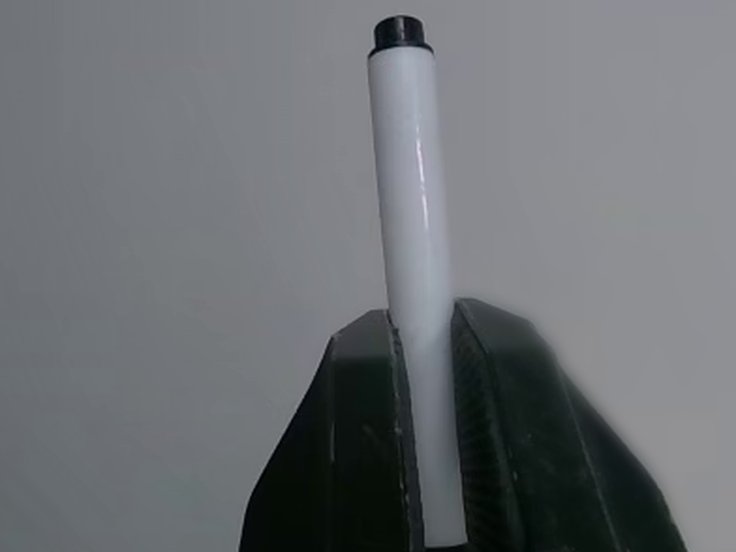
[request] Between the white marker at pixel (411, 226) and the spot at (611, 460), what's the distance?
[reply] 4 cm or so.
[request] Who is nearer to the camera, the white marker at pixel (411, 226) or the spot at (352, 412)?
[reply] Pretty sure it's the spot at (352, 412).
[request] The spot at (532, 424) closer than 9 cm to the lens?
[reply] Yes.
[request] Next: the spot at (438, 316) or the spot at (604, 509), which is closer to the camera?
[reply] The nearer one is the spot at (604, 509).
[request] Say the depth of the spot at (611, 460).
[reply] The spot at (611, 460) sits about 7 cm away.
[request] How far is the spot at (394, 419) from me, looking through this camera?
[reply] Roughly 7 cm from the viewpoint.
